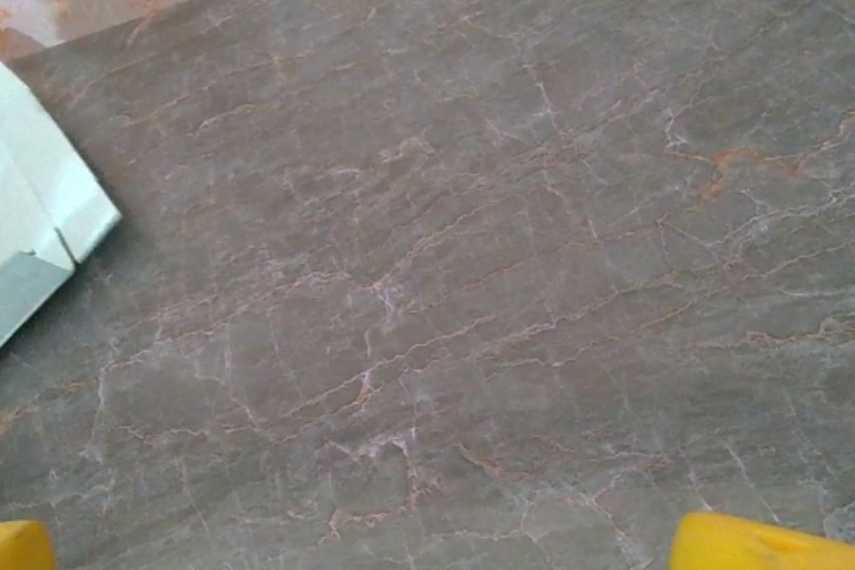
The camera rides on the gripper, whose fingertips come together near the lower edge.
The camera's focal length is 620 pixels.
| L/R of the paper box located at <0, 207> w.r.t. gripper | left |
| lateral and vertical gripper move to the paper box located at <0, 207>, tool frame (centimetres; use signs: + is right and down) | -23, 4 |
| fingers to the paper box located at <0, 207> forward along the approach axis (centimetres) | 32 |
